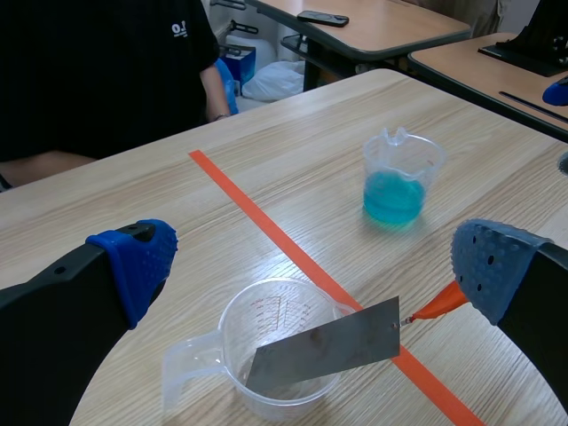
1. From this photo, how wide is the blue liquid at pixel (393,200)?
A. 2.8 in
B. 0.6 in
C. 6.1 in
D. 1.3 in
A. 2.8 in
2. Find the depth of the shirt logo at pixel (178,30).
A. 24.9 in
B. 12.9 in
A. 24.9 in
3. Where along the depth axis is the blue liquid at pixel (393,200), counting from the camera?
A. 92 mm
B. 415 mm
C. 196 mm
B. 415 mm
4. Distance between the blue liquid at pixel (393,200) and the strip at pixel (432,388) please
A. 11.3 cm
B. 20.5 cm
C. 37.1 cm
B. 20.5 cm
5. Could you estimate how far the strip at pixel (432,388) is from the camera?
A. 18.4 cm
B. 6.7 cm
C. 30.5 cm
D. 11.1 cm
C. 30.5 cm
